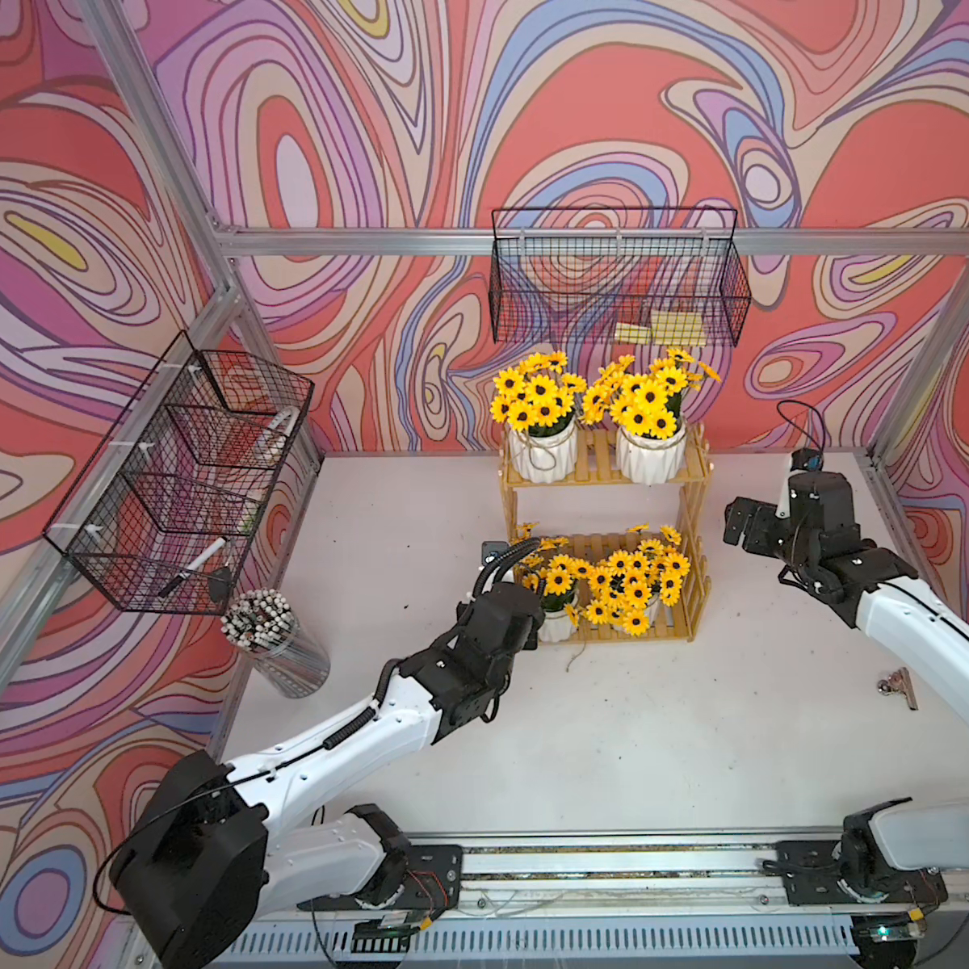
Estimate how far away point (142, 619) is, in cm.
77.5
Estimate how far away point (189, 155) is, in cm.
82.2
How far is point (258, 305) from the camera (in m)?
0.999
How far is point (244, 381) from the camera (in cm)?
98.0
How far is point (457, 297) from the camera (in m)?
1.011
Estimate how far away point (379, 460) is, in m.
1.269
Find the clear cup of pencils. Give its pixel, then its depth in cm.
(261, 622), 77.1 cm
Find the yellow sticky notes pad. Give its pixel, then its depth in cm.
(687, 329), 84.7 cm
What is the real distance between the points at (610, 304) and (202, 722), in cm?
94.3
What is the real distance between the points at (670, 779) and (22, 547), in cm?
80.8
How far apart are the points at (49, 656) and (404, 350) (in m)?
0.684
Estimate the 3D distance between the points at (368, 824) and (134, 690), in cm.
37.3
